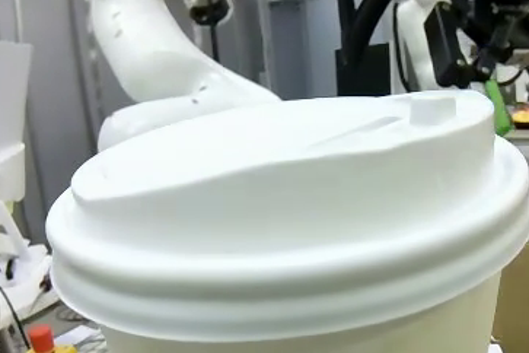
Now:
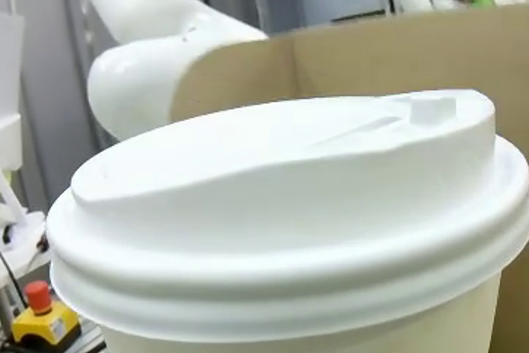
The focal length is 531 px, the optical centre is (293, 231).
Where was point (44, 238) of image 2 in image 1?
[47, 277]
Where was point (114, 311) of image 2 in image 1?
on the gripper
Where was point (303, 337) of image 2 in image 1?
on the gripper
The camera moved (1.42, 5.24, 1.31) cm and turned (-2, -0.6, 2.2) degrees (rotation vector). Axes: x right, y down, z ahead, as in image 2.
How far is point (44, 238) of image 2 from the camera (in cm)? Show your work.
Same point in image 1: (47, 277)
Lens distortion: too large to triangulate
Estimated depth ≈ 84.3 cm
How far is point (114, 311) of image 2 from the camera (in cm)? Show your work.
Same point in image 1: it moves with the camera, so can't triangulate
Estimated depth ≈ 6.8 cm
